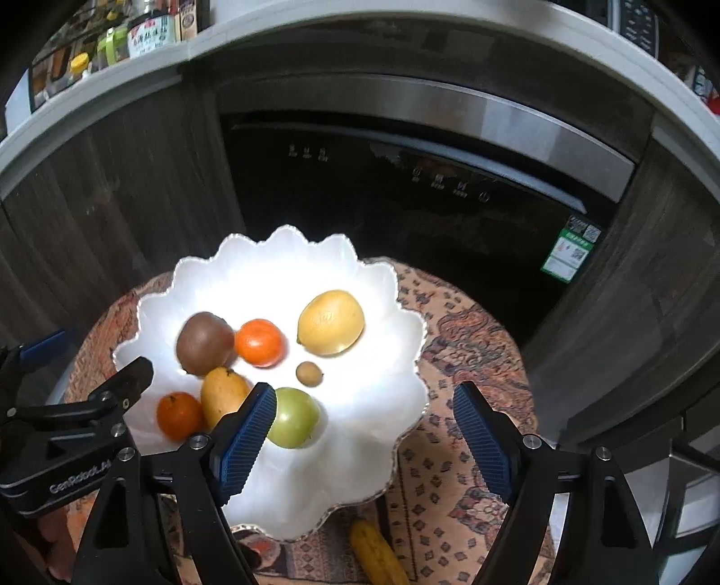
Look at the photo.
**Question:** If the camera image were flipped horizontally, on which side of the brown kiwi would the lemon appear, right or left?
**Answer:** left

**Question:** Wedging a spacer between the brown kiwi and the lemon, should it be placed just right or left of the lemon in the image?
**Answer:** left

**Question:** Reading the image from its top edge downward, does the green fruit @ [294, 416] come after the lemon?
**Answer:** yes

